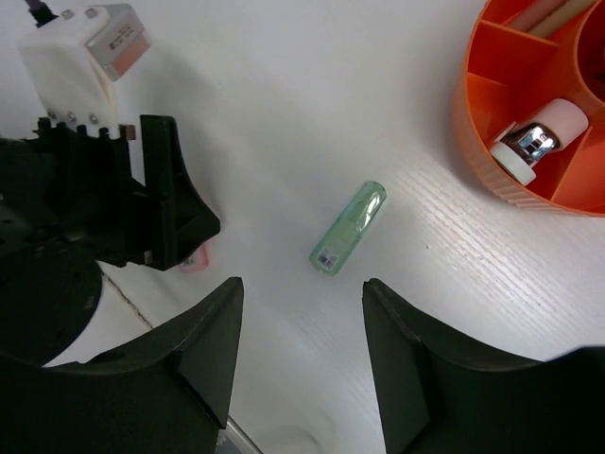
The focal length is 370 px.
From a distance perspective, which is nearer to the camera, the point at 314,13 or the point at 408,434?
the point at 408,434

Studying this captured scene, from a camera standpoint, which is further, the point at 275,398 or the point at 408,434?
the point at 275,398

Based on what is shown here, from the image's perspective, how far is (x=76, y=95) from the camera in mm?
201

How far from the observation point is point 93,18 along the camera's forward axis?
0.182m

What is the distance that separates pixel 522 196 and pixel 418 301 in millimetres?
124

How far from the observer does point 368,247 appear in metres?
0.306

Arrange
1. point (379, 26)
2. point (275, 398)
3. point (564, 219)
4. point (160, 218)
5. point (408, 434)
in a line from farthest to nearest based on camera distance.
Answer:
point (275, 398)
point (379, 26)
point (564, 219)
point (160, 218)
point (408, 434)

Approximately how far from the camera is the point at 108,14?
0.182 metres

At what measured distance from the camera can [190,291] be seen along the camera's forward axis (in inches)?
13.70

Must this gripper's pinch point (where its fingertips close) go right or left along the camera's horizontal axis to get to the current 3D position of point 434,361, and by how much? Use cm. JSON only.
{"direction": "right", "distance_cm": 2.6}

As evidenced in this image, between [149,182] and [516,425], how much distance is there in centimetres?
23.1

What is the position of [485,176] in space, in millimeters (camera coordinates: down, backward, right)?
(-35, -233, 111)

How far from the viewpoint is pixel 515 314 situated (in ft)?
0.920

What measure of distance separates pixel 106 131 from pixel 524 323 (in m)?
0.313

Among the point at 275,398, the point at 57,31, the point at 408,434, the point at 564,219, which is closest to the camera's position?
the point at 408,434

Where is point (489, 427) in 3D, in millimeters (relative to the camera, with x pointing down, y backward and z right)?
(29, -55, 27)

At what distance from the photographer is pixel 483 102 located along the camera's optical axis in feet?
0.888

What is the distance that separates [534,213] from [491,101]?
0.089 m

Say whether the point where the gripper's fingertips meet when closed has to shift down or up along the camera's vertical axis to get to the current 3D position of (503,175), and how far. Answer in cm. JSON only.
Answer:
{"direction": "up", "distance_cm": 5.2}

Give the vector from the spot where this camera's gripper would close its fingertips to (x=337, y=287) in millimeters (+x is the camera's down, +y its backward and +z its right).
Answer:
(25, -165, 26)

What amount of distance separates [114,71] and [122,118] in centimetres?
18.5

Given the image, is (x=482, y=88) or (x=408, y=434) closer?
(x=408, y=434)

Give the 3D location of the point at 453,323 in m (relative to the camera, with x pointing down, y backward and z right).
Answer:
(0.072, -0.292, 0.113)

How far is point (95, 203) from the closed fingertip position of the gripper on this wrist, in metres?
0.145

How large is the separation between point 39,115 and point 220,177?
21.9 centimetres

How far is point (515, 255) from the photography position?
279 mm

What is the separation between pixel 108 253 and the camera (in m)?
0.236
